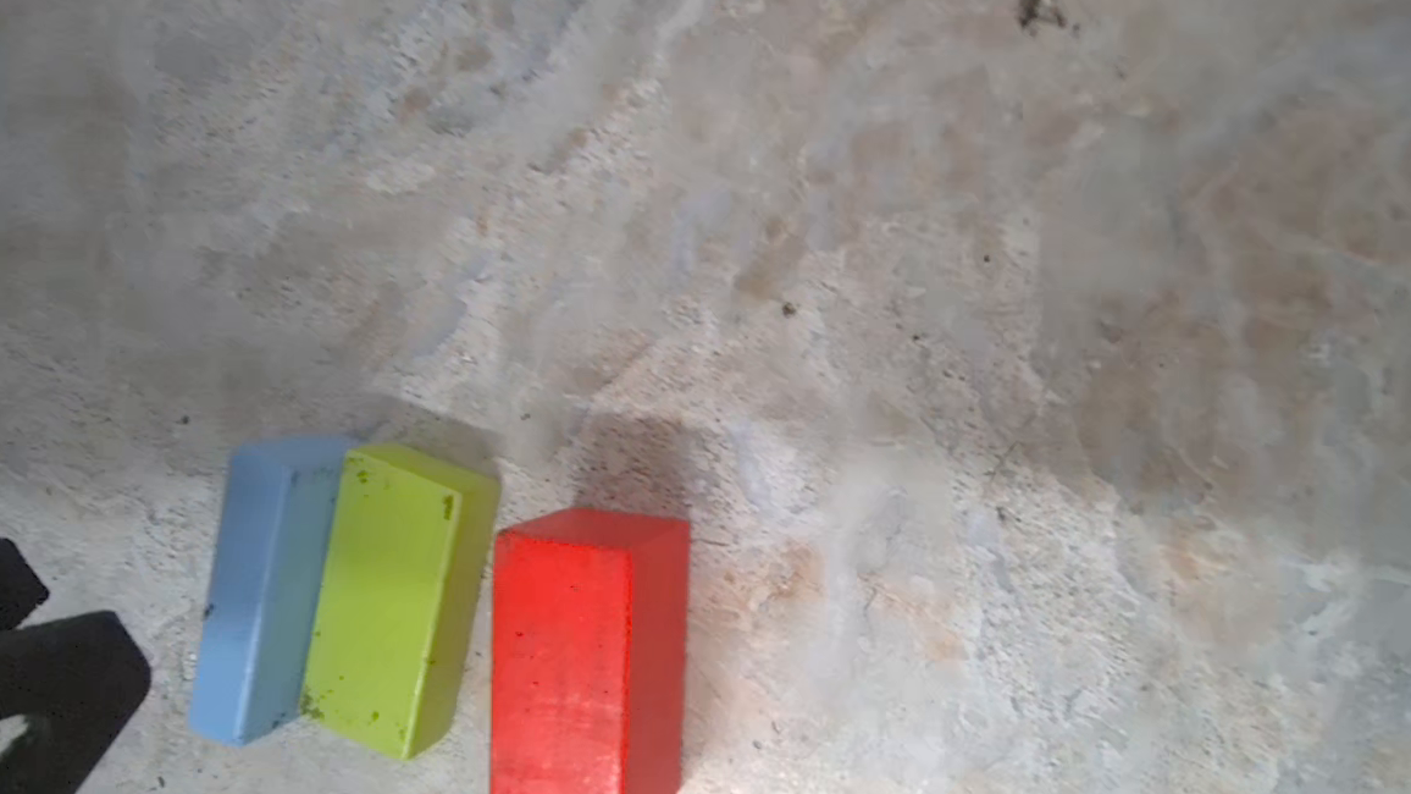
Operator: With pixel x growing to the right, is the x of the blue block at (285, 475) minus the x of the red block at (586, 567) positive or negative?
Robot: negative
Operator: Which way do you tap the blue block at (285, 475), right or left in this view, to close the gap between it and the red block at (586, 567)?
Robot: right
